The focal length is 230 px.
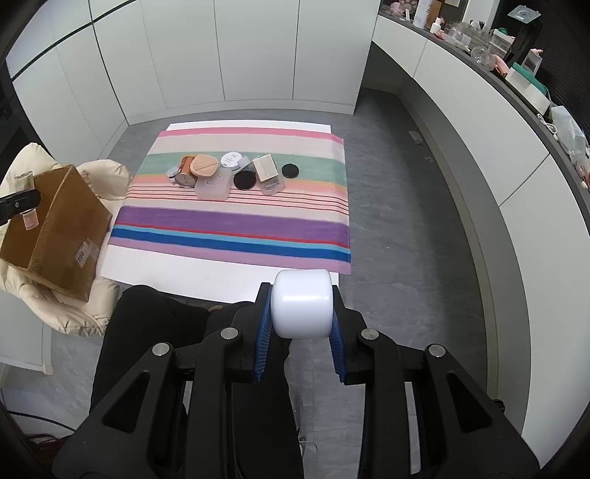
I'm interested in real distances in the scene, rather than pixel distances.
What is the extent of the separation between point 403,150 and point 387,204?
1.795 feet

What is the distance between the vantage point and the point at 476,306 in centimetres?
87.9

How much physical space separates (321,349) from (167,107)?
1855 millimetres

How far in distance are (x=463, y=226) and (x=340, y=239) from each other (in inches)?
44.29

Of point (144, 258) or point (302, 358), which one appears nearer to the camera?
point (144, 258)

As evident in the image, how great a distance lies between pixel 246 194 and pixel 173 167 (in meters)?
0.240

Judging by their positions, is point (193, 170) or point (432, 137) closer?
point (193, 170)

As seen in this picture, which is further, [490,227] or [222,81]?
[222,81]

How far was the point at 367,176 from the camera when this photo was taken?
1.223 m

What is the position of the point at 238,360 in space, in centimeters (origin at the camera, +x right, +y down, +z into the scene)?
(-2.0, 4.4, 6.8)

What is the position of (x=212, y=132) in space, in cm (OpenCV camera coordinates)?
(-26.3, -32.1, 63.7)

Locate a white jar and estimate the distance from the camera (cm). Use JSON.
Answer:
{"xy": [301, 304], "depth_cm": 10.2}

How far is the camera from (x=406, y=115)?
1630 millimetres

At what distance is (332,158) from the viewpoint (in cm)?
60.0

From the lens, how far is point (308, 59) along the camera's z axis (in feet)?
3.741

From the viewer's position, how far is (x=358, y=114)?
154.0 cm

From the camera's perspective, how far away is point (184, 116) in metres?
1.453

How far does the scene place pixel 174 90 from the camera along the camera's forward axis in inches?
47.43
